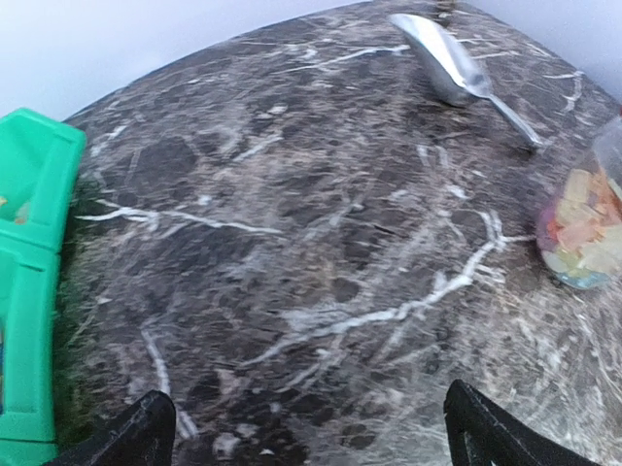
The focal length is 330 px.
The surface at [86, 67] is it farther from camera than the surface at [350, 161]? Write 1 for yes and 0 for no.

1

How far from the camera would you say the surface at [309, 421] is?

roughly 15.5 centimetres

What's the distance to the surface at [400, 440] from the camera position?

roughly 14.7 centimetres

